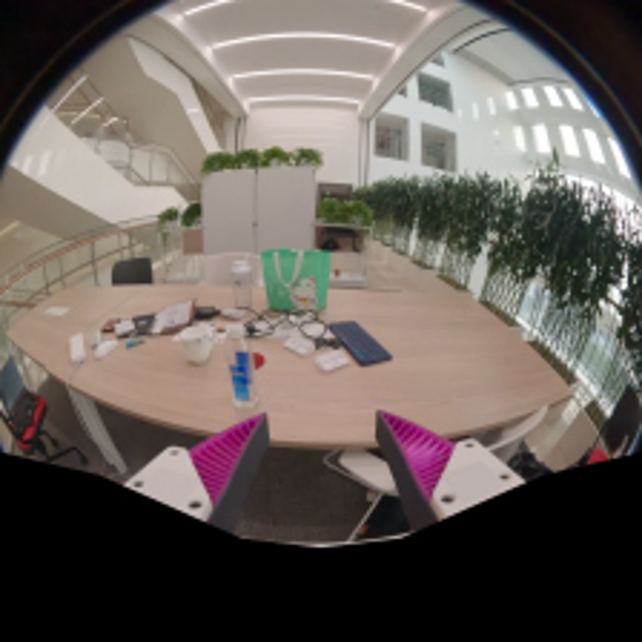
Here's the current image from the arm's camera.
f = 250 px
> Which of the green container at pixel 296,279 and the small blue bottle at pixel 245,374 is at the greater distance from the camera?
green container
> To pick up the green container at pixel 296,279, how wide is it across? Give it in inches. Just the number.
10.5
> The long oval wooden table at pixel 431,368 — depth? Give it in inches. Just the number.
29.5
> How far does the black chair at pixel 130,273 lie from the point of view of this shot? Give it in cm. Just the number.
169.0
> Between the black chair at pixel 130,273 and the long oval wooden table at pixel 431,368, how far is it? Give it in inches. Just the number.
91.5
